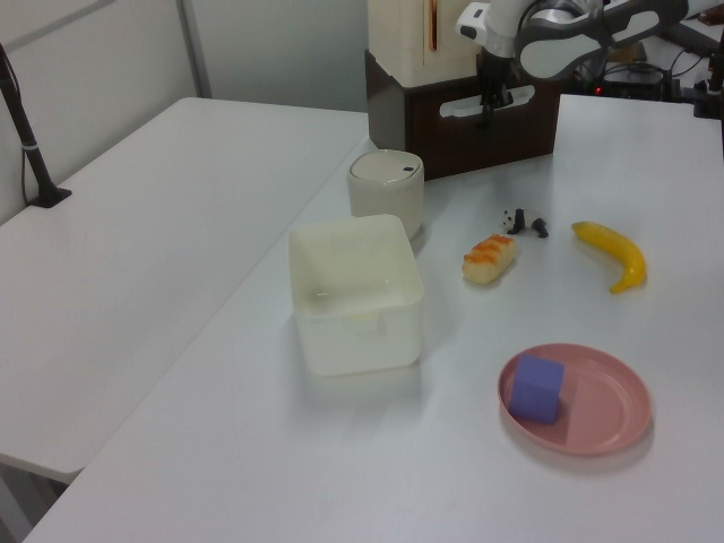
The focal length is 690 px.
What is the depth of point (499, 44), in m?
1.175
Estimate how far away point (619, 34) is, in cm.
97.9
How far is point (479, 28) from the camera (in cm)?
118.2
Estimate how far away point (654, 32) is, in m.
0.962
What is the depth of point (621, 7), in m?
0.959
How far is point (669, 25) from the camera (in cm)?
94.7
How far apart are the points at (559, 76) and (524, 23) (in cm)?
12.8
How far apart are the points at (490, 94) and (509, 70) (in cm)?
8.0
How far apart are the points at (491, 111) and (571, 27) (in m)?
0.359
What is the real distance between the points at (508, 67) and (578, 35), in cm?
23.1
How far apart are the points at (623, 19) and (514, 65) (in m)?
0.284
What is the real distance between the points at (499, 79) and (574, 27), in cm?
26.0
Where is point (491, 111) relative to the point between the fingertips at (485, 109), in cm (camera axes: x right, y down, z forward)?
0.8, 0.9, -1.8
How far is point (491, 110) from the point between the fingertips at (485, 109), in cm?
2.7
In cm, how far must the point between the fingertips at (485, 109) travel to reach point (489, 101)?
5.3
